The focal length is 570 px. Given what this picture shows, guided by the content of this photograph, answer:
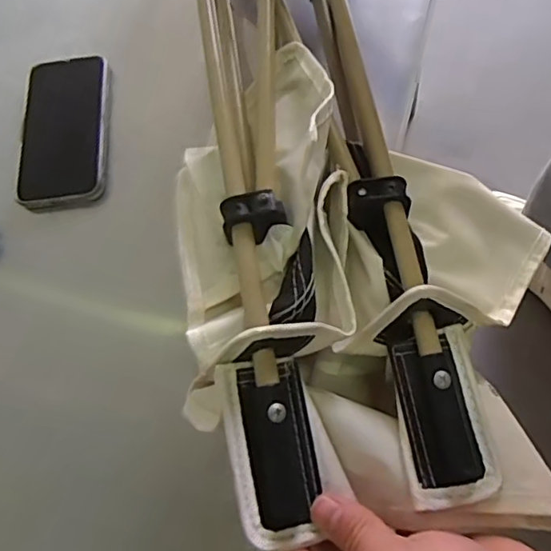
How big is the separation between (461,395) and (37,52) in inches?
20.94

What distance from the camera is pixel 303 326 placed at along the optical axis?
0.339 metres

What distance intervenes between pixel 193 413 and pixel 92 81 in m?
0.342

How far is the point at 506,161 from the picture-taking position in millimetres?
946

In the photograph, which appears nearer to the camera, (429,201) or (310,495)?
(310,495)

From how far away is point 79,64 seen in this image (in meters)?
0.549

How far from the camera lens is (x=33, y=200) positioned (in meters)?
0.509

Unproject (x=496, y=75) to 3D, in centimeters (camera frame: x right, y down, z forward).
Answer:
(41.2, -37.3, 100.1)

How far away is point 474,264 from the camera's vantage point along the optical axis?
401 mm

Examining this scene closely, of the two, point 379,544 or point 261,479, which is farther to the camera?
point 261,479

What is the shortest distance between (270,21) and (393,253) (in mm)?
214

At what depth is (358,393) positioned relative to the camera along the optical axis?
415mm

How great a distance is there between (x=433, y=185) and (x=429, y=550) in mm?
240

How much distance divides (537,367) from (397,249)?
0.637 metres

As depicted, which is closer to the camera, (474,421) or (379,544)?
(379,544)

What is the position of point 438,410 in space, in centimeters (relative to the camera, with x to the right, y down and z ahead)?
(9.7, 7.9, 34.2)

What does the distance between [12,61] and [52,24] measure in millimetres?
56

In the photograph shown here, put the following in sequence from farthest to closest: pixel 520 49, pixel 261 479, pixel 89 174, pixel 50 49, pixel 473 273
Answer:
pixel 520 49 → pixel 50 49 → pixel 89 174 → pixel 473 273 → pixel 261 479

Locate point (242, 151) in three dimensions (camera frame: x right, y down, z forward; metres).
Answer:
(-0.023, -0.091, 0.413)

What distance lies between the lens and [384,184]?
37.8 cm

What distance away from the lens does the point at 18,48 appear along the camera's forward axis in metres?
0.599

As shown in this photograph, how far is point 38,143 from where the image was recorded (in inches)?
20.70

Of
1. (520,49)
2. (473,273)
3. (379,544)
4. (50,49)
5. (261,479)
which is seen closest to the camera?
(379,544)
